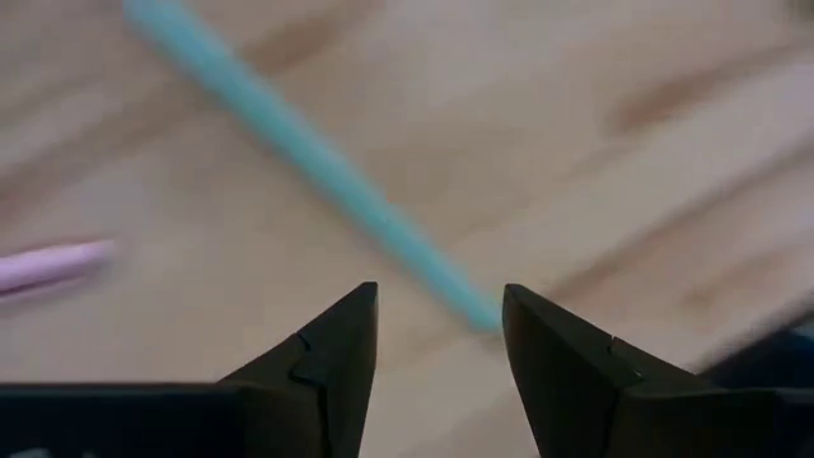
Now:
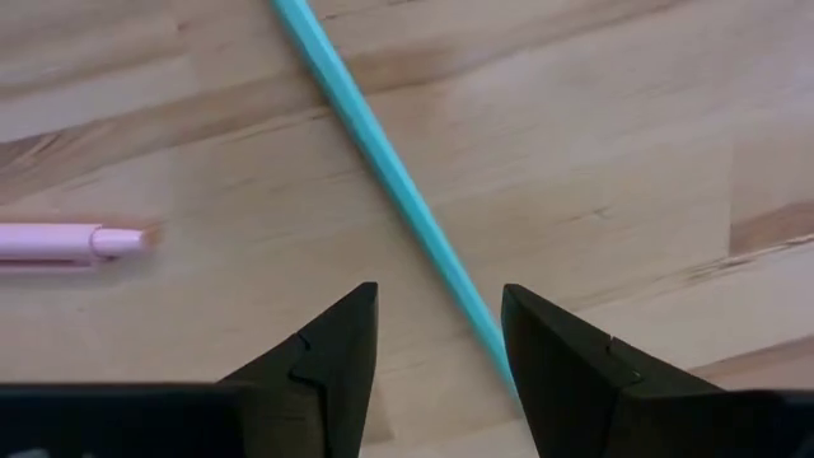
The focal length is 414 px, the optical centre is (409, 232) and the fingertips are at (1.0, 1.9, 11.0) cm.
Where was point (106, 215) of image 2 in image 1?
[64, 236]
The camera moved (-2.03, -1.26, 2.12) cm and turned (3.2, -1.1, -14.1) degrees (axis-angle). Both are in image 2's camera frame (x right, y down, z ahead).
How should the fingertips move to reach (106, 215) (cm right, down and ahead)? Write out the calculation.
In image 1: (64, 236)
Lens distortion: small
Without the rotation = (64, 236) rotated by (-3.2, 1.1, 14.1) degrees = (85, 177)
Shift in y = 177 - 215 = -38 px
Pixels from centre = 177 - 232 = -55 px
Depth = (focal length × move down - pixels from centre × move ahead) / shift = (414 × (-1.26) - (-55) × 2.12) / (-38) = (-521.64 - (-116.6)) / (-38) = -405.04 / (-38) = 10.7 cm
Right of the camera ≈ -8.0 cm
Down from the camera ≈ -0.4 cm
Offset = (right, down, depth) - fingertips = (-8.0, -0.4, 10.7) - (1.0, 1.9, 11.0) = (-9.0, -2.3, -0.3) cm
Between the fingers? no
